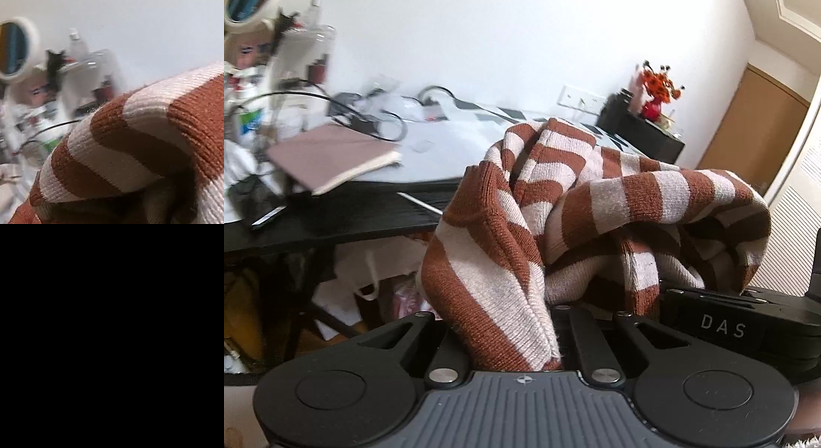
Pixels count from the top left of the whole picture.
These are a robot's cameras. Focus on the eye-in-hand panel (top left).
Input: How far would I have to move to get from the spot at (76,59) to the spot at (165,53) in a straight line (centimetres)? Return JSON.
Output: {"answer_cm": 28.5}
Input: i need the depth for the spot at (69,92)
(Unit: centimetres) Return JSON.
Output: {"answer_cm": 94.6}
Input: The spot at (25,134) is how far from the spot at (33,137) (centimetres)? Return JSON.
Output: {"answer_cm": 4.2}
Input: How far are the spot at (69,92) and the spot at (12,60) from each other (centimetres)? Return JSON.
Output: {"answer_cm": 21.8}
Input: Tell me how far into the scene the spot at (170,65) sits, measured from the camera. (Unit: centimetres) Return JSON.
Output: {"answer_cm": 98.5}
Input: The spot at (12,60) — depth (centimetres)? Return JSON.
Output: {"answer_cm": 94.3}
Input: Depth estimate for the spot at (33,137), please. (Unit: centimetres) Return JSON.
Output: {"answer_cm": 85.3}
